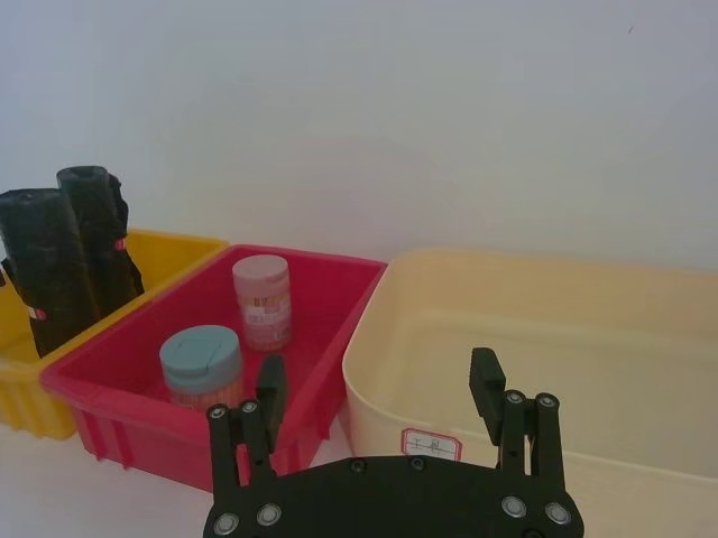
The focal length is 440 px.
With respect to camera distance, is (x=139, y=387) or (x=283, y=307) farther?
(x=283, y=307)

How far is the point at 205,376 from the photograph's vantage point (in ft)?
0.889

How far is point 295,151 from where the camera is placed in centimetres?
49.2

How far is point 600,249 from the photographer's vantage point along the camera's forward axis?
450 millimetres

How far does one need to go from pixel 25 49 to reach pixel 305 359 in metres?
0.517

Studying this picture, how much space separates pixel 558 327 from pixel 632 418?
0.121 metres

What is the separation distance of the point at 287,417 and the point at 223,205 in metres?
0.383

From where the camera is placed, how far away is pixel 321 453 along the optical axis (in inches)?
12.19

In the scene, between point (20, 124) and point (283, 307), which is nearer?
point (283, 307)

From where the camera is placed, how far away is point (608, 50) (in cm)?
37.7

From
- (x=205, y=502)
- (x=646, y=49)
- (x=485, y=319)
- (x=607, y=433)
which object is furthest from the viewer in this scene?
(x=485, y=319)

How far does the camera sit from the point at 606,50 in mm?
378

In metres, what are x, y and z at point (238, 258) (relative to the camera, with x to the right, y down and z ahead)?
(-0.126, -0.012, 0.474)

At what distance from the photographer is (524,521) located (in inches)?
3.83

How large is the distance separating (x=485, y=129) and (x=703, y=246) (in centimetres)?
23.7

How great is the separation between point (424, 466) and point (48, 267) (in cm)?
33.1

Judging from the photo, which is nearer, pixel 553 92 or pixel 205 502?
pixel 205 502

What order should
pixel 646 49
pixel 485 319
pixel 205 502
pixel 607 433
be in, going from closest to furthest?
pixel 205 502 < pixel 607 433 < pixel 646 49 < pixel 485 319

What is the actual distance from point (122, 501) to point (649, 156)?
50.3 cm

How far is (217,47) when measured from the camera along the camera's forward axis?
1.488ft

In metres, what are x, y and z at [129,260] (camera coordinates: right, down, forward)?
(-0.229, -0.009, 0.444)

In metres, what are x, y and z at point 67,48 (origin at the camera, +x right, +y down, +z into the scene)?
(-0.340, -0.261, 0.517)

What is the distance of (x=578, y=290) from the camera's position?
1.411 feet
